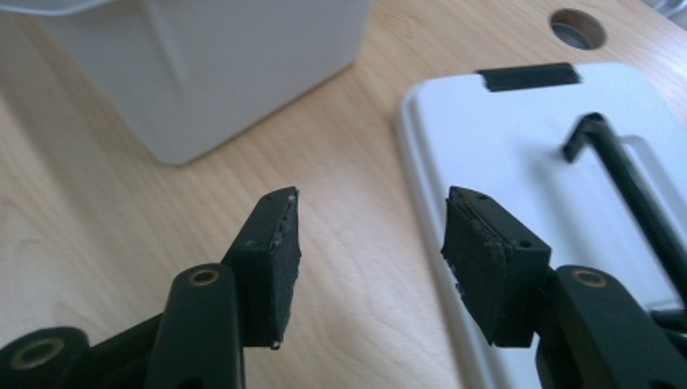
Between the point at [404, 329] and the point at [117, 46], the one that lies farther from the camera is the point at [404, 329].
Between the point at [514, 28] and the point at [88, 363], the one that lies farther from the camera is the point at [514, 28].
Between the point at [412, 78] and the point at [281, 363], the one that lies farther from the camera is the point at [412, 78].
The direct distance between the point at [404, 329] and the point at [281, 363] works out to seven centimetres.
